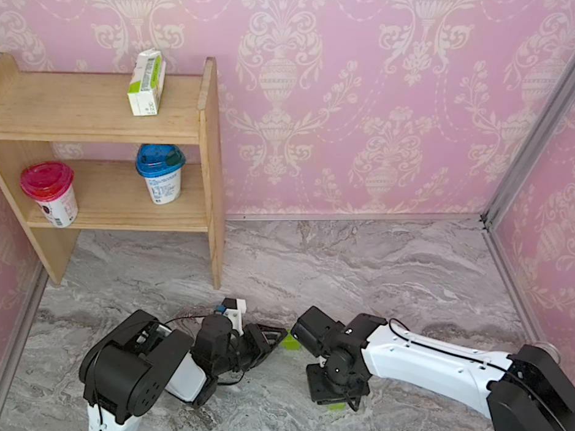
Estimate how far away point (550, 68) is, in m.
0.940
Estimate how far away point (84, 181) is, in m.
1.006
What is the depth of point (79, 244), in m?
1.175
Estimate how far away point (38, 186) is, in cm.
84.1
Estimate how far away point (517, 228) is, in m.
1.164
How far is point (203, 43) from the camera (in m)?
0.897
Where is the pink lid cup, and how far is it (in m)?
(50, 183), 0.842 m
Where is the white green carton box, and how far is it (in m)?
(144, 89), 0.763 m
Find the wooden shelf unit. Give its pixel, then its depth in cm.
(68, 152), 110.6 cm
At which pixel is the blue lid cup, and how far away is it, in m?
(160, 164), 0.889 m
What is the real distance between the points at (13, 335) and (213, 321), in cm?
54.5
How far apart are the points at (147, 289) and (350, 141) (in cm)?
59.6
